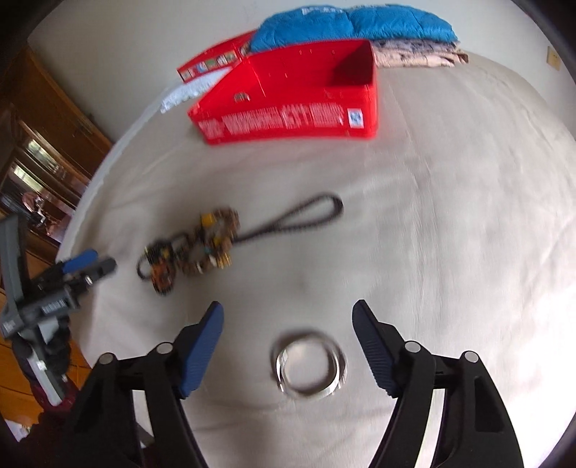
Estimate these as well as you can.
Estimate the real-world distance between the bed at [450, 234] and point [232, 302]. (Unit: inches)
About 8 inches
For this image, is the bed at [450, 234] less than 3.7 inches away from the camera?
No
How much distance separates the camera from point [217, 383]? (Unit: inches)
About 6 inches
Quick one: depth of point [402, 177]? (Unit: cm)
About 19 centimetres
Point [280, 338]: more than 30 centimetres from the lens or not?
No
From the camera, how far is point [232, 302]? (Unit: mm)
About 183 millimetres
